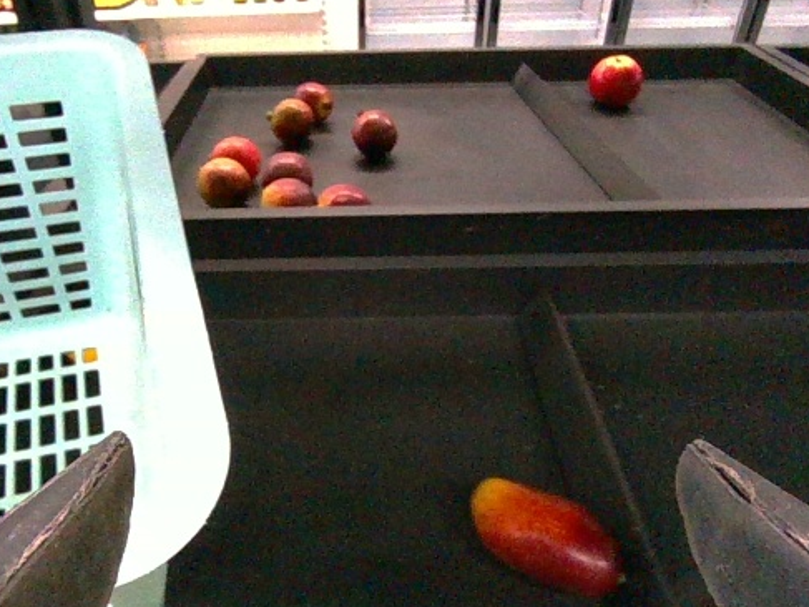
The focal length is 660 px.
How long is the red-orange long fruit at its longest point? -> 11.1 centimetres.
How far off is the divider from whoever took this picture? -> The camera is 58.1 centimetres from the divider.
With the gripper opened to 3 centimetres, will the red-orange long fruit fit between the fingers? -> Nope.
